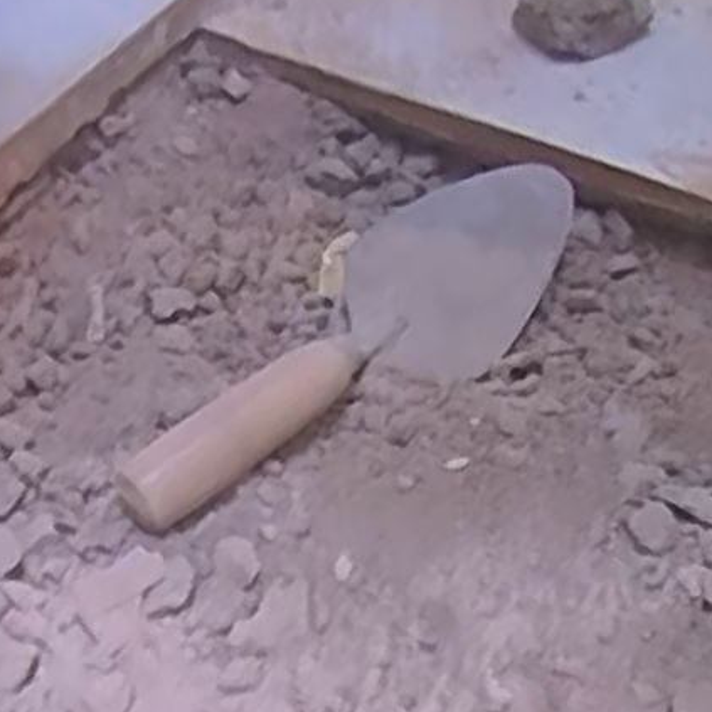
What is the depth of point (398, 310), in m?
0.573
